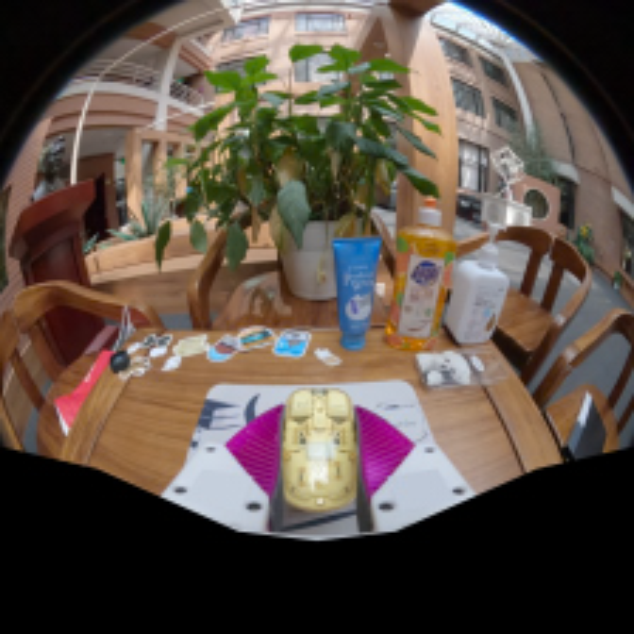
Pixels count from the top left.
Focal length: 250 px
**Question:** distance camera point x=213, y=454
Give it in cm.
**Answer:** 8.9 centimetres.

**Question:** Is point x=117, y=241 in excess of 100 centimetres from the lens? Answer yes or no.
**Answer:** Yes.

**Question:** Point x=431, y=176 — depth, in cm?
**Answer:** 112.3 centimetres.

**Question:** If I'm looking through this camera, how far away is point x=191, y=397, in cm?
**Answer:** 27.8 centimetres.

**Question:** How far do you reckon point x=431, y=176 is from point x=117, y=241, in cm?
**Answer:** 330.7 centimetres.

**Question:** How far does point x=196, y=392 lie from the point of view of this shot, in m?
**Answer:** 0.286 metres.

